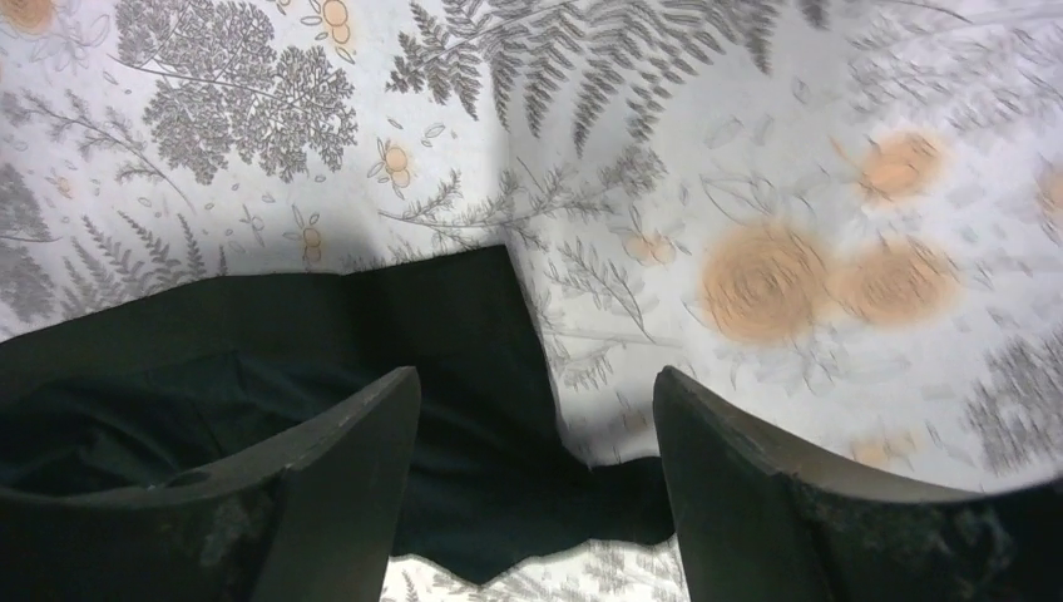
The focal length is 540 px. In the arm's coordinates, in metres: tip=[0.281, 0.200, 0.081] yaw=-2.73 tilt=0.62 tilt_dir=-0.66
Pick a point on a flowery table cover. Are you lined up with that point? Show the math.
Flowery table cover: pixel (759, 172)
Where the gripper would land if lowered vertically: (597, 292)
Error right in the picture ≈ 0.055 m
Error up in the picture ≈ 0.049 m
Picture right, in the arm's axes = (cos(yaw), sin(yaw)) = (cos(-2.73), sin(-2.73)) = (-0.916, -0.400)
Picture up, in the arm's axes = (-sin(yaw), cos(yaw)) = (0.400, -0.916)
Move = error right · picture right + error up · picture up = 0.055 · (-0.916, -0.400) + 0.049 · (0.400, -0.916) = (-0.031, -0.067) m
New position = tip + move = (0.281, 0.200) + (-0.031, -0.067) = (0.250, 0.133) m
Distance to move = √((-0.031)² + (-0.067)²) = 0.074 m
Lined up (within 0.02 m)? 0.074 ≥ 0.02, so no
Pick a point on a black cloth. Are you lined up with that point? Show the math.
Black cloth: pixel (146, 388)
Where the gripper would land if lowered vertically: (597, 292)
Error right in the picture ≈ -0.215 m
Error up in the picture ≈ -0.059 m
Picture right, in the arm's axes = (cos(yaw), sin(yaw)) = (cos(-2.73), sin(-2.73)) = (-0.916, -0.400)
Picture up, in the arm's axes = (-sin(yaw), cos(yaw)) = (0.400, -0.916)
Move = error right · picture right + error up · picture up = -0.215 · (-0.916, -0.400) + (-0.059) · (0.400, -0.916) = (0.173, 0.140) m
New position = tip + move = (0.281, 0.200) + (0.173, 0.140) = (0.454, 0.340) m
Distance to move = √(0.173² + 0.140²) = 0.223 m
Lined up (within 0.02 m)? 0.223 ≥ 0.02, so no
